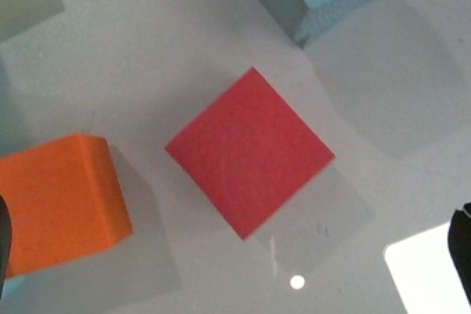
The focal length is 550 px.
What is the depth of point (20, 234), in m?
0.269
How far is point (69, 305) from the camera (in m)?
0.323
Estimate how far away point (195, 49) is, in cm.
33.7
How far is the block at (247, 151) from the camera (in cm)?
25.9
